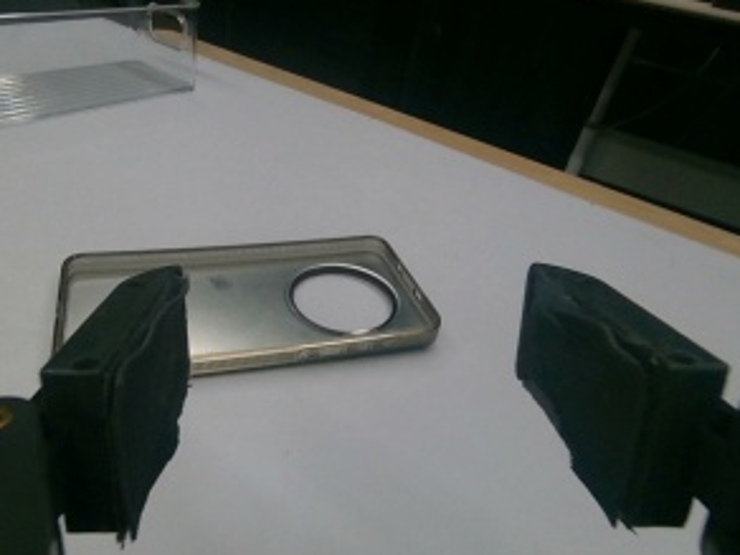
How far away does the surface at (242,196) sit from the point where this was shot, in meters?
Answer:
0.336 meters
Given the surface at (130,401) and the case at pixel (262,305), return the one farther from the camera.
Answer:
The case at pixel (262,305)
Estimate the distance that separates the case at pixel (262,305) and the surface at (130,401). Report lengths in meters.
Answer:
0.190 meters
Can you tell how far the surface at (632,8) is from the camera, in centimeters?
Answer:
100.4 centimeters
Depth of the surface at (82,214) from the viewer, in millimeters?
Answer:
286 millimeters
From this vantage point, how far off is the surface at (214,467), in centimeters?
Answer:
18.3 centimeters
